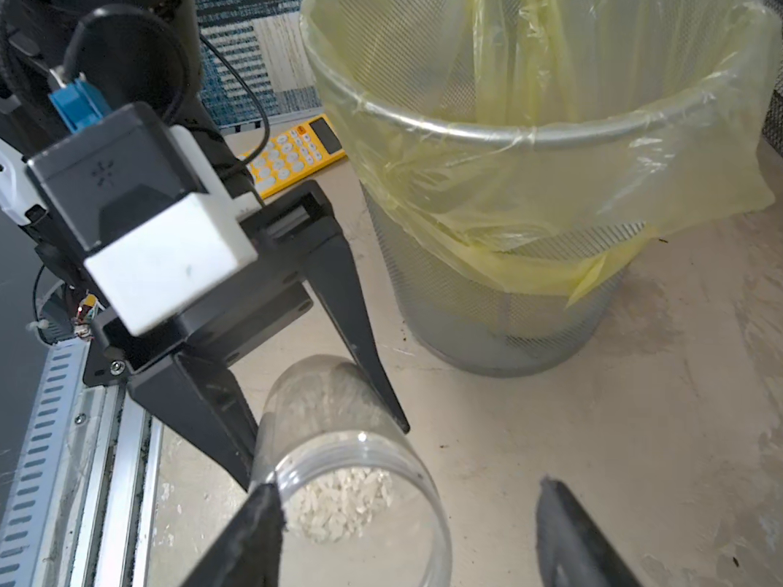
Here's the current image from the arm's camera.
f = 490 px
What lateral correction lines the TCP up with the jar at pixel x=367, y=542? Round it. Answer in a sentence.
The horizontal offset in the image from the tool tip to the jar at pixel x=367, y=542 is 1 cm left.

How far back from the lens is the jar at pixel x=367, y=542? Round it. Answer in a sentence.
The jar at pixel x=367, y=542 has a depth from the camera of 12 cm.

